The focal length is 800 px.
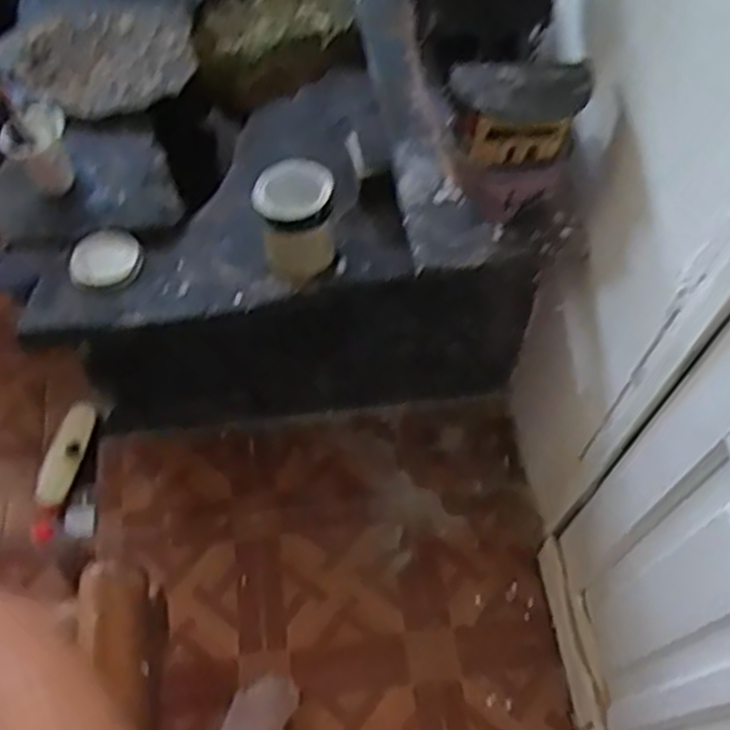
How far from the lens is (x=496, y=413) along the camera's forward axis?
1.658 metres

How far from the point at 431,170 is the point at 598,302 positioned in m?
0.313

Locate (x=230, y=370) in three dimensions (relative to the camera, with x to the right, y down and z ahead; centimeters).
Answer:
(-24.8, 1.0, 147.5)

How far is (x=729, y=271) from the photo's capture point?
2.487ft

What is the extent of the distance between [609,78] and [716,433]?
1.524ft

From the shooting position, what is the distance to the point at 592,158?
1.058 meters

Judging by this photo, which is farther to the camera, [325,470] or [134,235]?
[325,470]

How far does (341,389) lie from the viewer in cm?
159.2

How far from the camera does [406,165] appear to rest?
1188mm

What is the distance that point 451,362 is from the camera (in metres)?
1.608

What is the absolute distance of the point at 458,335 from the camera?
155.3 centimetres

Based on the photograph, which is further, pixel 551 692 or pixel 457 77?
pixel 551 692

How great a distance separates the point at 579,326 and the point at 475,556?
0.535 metres

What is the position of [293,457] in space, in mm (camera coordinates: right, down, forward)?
(-140, 185, 1582)

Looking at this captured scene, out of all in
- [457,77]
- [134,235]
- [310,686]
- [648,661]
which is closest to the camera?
[457,77]

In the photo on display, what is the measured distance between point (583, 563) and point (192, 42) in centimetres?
115.6

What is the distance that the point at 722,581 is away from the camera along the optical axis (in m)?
0.857

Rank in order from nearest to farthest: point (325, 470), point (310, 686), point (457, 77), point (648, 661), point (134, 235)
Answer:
point (457, 77), point (648, 661), point (134, 235), point (310, 686), point (325, 470)

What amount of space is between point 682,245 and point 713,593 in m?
0.387

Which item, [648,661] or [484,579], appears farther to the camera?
[484,579]

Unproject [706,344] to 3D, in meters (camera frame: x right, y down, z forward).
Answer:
(0.357, -0.021, 0.825)

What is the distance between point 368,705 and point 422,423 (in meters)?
0.547

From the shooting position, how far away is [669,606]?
3.254 ft
